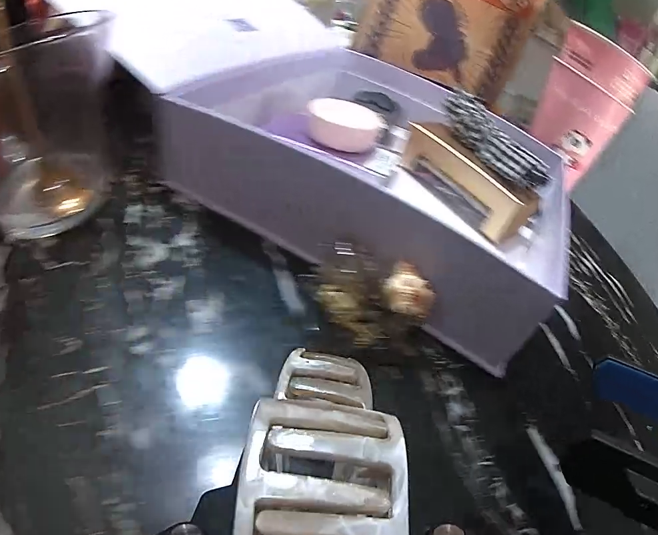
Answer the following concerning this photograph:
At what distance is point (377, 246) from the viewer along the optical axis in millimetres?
186

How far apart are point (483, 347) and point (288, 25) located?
0.968ft

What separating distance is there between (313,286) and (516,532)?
0.15 m

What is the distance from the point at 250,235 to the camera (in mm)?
216

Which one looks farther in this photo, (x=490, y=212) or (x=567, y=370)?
(x=490, y=212)

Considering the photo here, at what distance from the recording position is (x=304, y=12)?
33.8cm

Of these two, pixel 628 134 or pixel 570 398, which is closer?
pixel 570 398

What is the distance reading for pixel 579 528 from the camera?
0.14m

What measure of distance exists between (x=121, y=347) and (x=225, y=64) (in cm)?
18.6

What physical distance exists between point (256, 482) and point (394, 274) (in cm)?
12.9

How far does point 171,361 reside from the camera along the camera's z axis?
0.500 ft

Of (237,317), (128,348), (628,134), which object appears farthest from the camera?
(628,134)

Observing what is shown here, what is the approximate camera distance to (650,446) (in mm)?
184

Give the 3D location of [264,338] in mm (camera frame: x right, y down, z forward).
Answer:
(-28, 30, 171)

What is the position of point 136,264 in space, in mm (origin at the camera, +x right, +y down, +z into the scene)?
(-93, -5, 184)

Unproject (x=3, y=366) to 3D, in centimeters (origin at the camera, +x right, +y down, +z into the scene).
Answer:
(-13.7, 3.4, 12.9)

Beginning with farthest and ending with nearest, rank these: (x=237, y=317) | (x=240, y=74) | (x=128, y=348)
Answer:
(x=240, y=74), (x=237, y=317), (x=128, y=348)

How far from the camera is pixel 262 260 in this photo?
0.20 meters

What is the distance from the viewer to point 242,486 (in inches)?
2.61

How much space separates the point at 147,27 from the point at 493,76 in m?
0.31

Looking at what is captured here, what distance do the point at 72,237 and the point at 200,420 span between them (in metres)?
0.13

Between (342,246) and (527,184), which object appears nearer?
(342,246)

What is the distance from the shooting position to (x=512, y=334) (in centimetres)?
17.3
